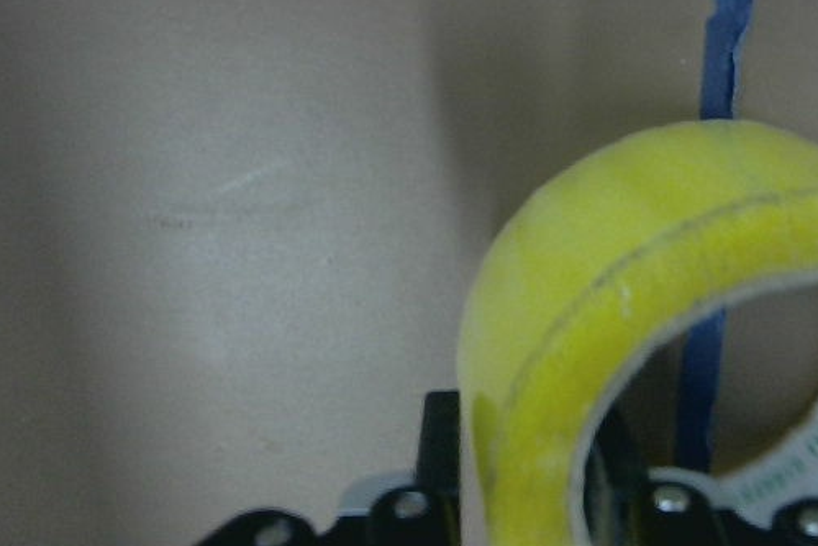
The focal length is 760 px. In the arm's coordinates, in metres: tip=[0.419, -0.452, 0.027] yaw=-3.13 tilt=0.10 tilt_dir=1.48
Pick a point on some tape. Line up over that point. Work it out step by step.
Tape: pixel (692, 220)
Where the gripper would land: (517, 440)
Error right in the picture: about 0.030 m
Error up in the picture: about 0.053 m
Picture right, in the arm's axes = (cos(yaw), sin(yaw)) = (cos(-3.13), sin(-3.13)) = (-1.000, -0.012)
Picture up, in the arm's axes = (-sin(yaw), cos(yaw)) = (0.012, -1.000)
Move = error right * picture right + error up * picture up = 0.030 * (-1.000, -0.012) + 0.053 * (0.012, -1.000) = (-0.029, -0.053) m
Goal = tip + move = (0.419, -0.452) + (-0.029, -0.053) = (0.390, -0.505) m
Distance to move = sqrt((-0.029)^2 + (-0.053)^2) = 0.060 m
Lined up before the move (within 0.02 m)? 0.060 >= 0.02, so no
